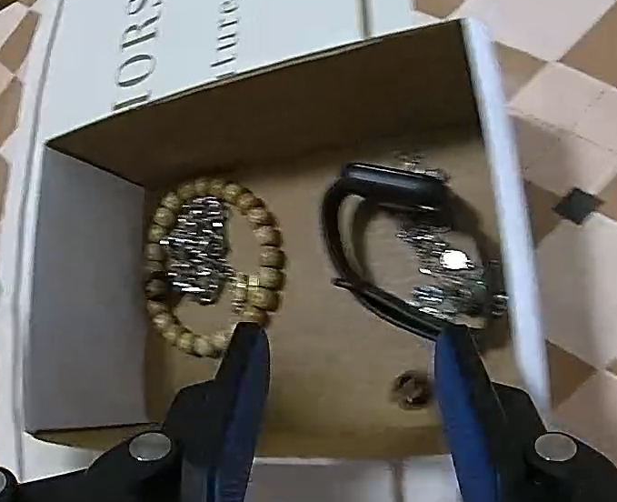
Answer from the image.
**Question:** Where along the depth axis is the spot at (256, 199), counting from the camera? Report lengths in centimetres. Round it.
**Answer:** 24 cm from the camera.

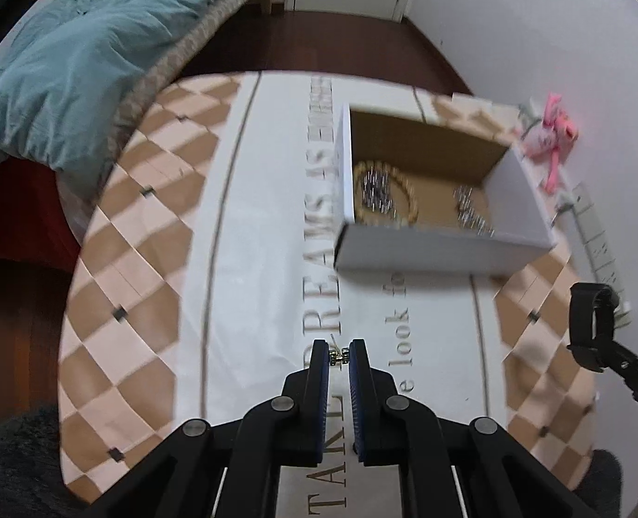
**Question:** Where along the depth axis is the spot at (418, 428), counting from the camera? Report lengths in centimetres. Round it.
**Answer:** 6 cm from the camera.

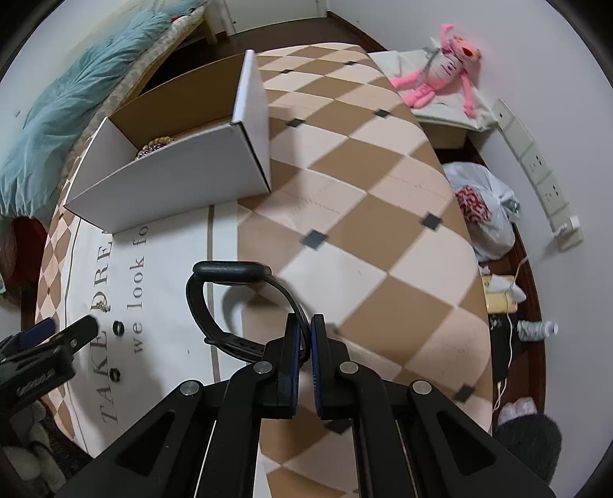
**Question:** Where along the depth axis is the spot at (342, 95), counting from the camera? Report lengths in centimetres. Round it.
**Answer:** 20 cm from the camera.

